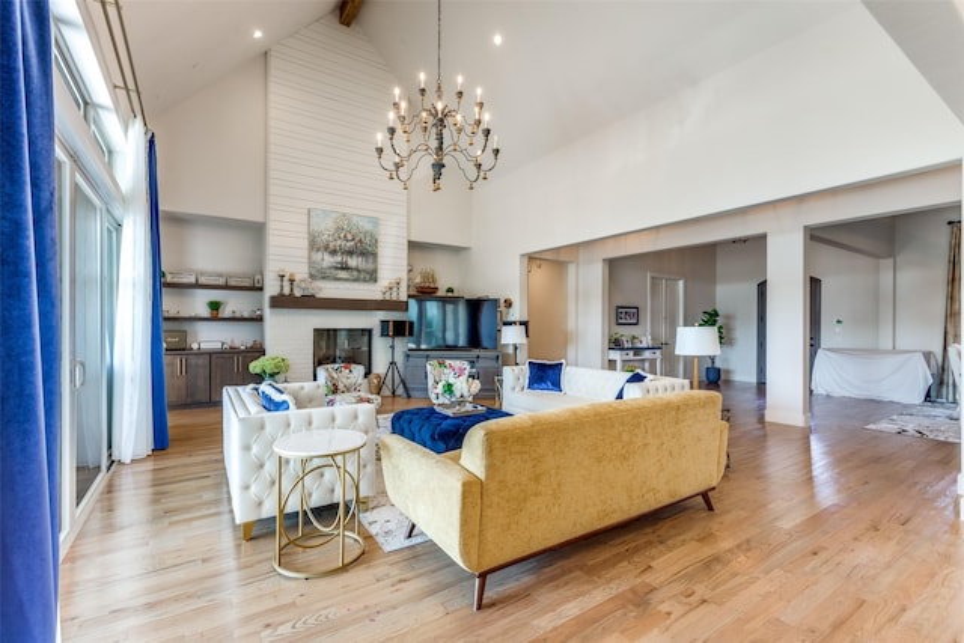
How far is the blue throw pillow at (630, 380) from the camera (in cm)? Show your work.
Edges: (615, 398), (645, 374)
Real size ~ 40.0 cm
Apparent size = sqrt((645 - 615)**2 + (398 - 374)**2) = 38 px
Focal length ~ 440 px
Distance from the camera = focal length * real size / apparent size = 440 * 40.0 / 38 = 463.2 cm
